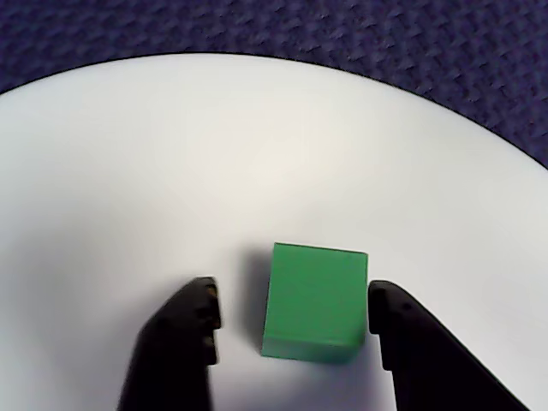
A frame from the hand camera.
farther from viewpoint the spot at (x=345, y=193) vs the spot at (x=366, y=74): the spot at (x=366, y=74)
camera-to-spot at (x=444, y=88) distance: 139 mm
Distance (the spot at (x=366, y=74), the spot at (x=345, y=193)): 46 mm
